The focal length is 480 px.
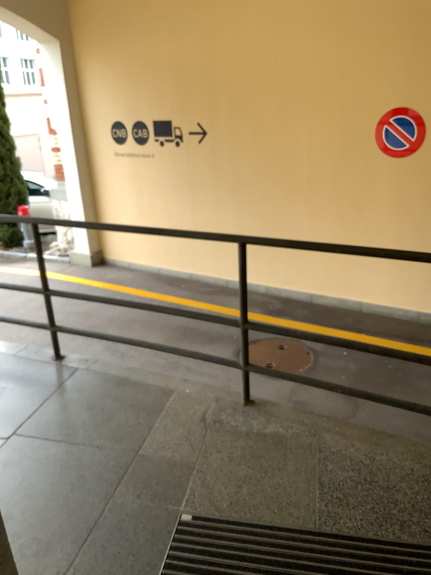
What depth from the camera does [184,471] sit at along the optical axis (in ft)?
7.00

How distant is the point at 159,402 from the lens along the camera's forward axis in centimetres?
265

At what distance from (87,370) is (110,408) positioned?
19.3 inches

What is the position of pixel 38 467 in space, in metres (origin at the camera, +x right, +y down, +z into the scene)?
(-0.80, 0.85, 2.19)

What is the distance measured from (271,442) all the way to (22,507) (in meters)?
1.12

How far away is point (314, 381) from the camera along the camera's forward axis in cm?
221

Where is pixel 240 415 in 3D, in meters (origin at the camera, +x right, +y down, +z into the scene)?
(0.13, 0.69, 2.50)

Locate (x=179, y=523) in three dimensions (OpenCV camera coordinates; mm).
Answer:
(-136, 941, 1875)

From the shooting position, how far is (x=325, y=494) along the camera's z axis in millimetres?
1978

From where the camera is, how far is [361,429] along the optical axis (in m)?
2.37

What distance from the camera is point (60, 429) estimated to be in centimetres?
245

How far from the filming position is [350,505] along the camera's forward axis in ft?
6.29

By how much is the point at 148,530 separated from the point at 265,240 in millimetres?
1297

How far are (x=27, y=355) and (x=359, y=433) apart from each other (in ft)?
7.13

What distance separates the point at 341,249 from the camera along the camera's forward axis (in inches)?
87.8

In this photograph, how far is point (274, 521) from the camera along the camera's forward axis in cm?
186

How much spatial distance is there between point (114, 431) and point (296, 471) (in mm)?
917
